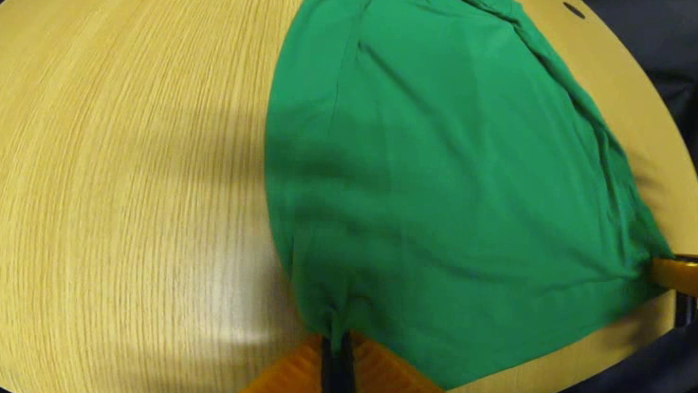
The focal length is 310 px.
Of the two, pixel (x=461, y=357) and pixel (x=320, y=56), which one is farther back?
Pixel (x=320, y=56).
What is the depth value of pixel (x=143, y=66)?
Approximately 15.6 centimeters.
what is distance between pixel (x=320, y=56) and pixel (x=362, y=284)
Approximately 15.6 centimeters.
the depth at pixel (x=362, y=284)?
Approximately 13.7 centimeters.
distance camera pixel (x=437, y=224)
Approximately 14.9 centimeters.
i need the depth for pixel (x=181, y=87)
Approximately 15.7 centimeters.
What's the depth of pixel (x=444, y=268) in this frame?
Approximately 14.3 centimeters.
Find the real distance, not the image one, between pixel (x=437, y=224) and pixel (x=444, y=268).
Approximately 2.5 centimeters.
